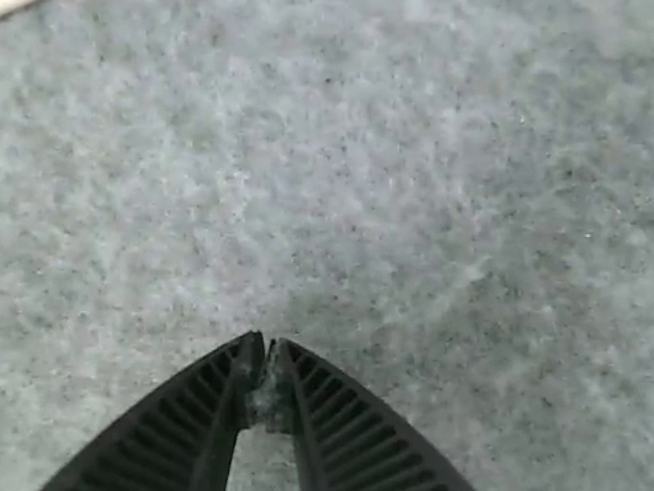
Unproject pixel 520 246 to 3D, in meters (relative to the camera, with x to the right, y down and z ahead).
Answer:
(0.045, 0.000, 0.140)

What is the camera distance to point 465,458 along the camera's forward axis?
13.5 centimetres

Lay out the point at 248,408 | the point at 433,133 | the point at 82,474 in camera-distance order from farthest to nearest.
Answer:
the point at 433,133
the point at 248,408
the point at 82,474

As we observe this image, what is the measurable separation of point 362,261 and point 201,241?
0.037 m

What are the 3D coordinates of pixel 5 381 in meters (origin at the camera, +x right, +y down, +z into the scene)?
(-0.070, 0.030, 0.128)

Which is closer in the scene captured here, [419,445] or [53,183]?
[419,445]

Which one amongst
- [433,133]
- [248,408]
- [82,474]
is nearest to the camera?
[82,474]

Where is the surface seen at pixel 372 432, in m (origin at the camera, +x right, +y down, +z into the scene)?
(0.008, 0.032, 0.101)

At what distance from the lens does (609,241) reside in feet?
0.465

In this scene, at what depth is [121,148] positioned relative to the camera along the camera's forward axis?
135 mm

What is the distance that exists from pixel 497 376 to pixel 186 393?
0.071m

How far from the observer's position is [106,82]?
0.445ft

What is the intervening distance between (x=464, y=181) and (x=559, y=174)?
0.023 meters

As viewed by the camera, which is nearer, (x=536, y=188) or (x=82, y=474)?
(x=82, y=474)

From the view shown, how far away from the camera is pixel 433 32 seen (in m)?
0.143

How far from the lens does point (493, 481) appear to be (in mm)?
135

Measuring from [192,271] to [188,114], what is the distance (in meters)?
0.036

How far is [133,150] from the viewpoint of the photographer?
135 mm

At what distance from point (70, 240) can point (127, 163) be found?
0.021 m

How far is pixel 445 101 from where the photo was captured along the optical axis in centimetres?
14.2

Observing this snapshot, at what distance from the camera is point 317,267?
0.135 m

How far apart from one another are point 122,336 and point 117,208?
0.029m

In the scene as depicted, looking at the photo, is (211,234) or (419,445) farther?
(211,234)
